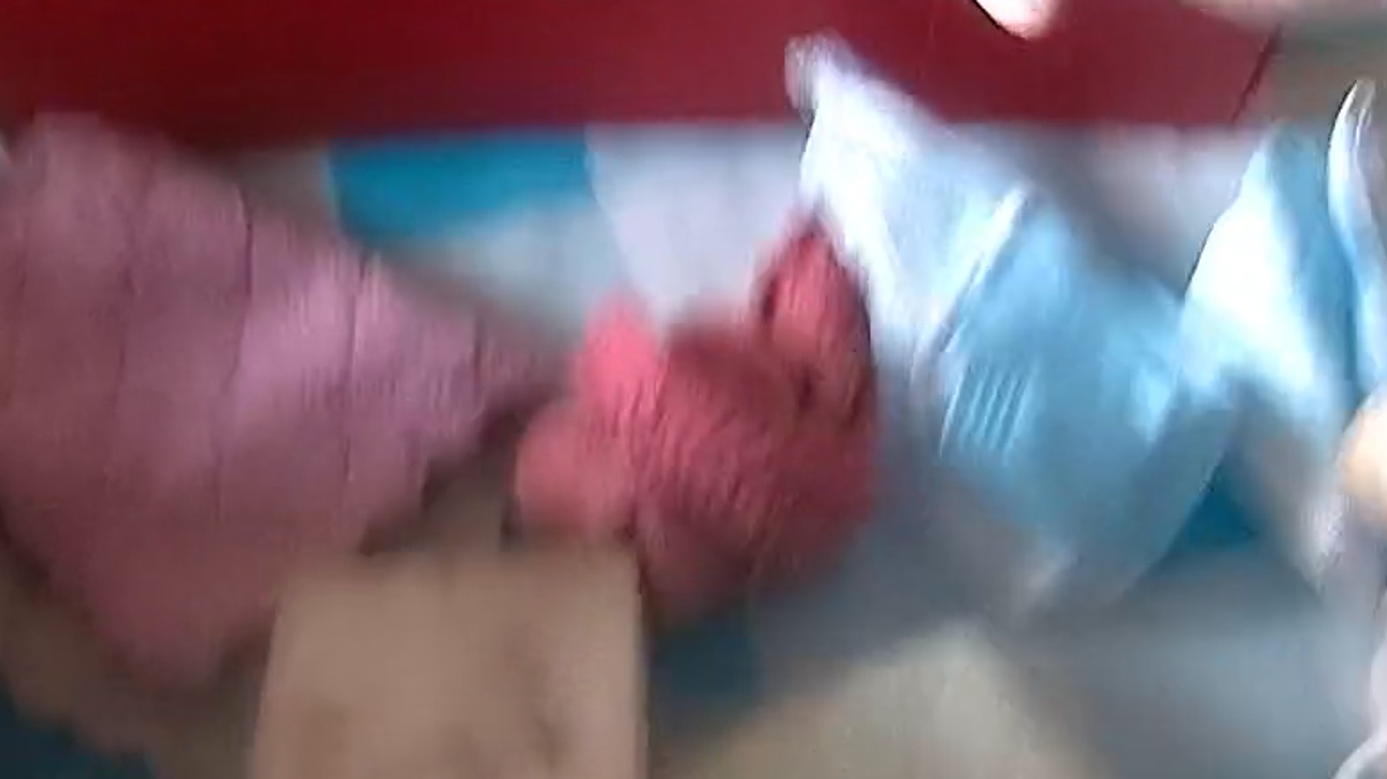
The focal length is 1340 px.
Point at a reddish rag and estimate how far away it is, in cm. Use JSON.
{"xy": [722, 447], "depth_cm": 19.6}
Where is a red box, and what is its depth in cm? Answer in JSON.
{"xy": [276, 20], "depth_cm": 24.4}
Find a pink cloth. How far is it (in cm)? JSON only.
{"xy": [186, 399], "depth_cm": 25.1}
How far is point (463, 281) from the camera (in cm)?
26.8
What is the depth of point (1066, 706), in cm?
22.0
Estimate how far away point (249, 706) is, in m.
0.231
